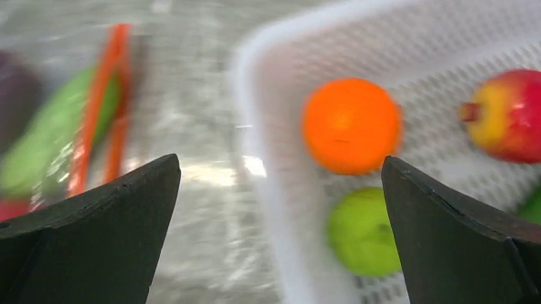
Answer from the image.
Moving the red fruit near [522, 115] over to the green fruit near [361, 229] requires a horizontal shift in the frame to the left.
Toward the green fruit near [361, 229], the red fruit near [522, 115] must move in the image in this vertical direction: down.
